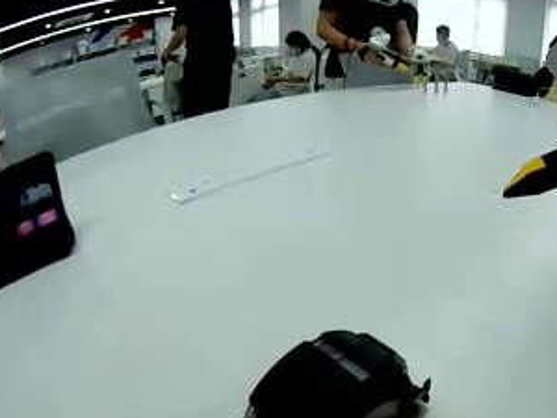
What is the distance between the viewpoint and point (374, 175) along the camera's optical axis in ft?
1.908

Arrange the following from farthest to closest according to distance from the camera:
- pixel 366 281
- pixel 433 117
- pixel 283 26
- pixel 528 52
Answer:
pixel 283 26 → pixel 528 52 → pixel 433 117 → pixel 366 281

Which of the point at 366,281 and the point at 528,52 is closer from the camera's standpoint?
the point at 366,281

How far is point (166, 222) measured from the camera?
1.651ft

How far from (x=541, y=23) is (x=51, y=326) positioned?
609.9cm

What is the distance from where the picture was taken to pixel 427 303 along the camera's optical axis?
0.985 feet

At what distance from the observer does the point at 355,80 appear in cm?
162.0

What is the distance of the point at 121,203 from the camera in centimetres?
59.2

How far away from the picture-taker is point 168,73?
2.860 m

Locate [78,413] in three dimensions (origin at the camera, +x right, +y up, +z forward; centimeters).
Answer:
(-15.5, -13.4, 23.5)

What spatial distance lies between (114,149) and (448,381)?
0.957 m

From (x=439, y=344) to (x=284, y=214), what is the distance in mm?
265

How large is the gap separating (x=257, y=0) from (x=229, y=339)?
7455mm

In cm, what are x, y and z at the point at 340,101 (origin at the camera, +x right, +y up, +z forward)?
(18.2, 34.7, 121.8)

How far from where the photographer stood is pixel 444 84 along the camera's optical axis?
1668 mm

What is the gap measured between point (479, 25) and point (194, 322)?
20.757 feet

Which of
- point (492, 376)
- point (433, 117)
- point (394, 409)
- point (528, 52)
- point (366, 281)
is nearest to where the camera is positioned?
point (394, 409)

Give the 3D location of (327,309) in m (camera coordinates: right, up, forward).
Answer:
(0.039, -0.081, 0.310)

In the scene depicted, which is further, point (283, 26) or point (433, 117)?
point (283, 26)

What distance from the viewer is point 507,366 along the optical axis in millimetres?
225

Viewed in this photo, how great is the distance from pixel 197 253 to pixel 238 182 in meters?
0.204

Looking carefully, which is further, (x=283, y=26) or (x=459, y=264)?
(x=283, y=26)

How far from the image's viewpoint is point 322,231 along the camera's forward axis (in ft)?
1.418
